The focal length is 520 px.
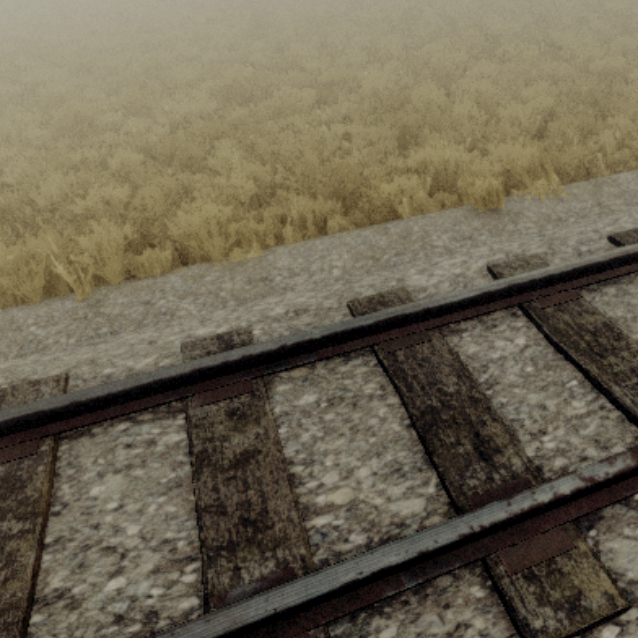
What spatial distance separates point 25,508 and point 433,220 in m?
4.09

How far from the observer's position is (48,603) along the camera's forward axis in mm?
2623

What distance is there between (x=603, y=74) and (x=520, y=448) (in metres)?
9.83

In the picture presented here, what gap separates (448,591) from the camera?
2.36 metres

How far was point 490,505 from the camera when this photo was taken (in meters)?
2.38

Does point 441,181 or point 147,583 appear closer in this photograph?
point 147,583

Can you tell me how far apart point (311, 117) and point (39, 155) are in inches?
170

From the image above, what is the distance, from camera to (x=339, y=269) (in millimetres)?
4735

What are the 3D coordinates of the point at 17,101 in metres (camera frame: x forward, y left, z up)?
(12.02, 6.55, 4.86)

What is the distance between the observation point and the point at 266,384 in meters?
3.51

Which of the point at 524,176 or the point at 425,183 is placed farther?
the point at 425,183

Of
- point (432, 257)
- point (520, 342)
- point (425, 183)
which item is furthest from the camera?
point (425, 183)

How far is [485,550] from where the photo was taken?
2.38 m

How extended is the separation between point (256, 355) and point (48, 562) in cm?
143

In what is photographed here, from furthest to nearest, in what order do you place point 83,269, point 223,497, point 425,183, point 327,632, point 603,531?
point 425,183, point 83,269, point 223,497, point 603,531, point 327,632

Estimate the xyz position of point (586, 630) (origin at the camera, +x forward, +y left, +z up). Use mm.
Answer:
(2135, -1111, -1272)

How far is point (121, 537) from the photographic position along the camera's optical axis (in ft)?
9.25

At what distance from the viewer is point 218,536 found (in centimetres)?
267

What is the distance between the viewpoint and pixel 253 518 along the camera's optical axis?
2717mm

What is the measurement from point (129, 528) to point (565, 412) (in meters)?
2.45

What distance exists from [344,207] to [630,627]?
5.33 m

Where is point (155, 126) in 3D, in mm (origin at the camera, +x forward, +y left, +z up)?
(9458, 2856, 3483)

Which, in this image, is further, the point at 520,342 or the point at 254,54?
the point at 254,54
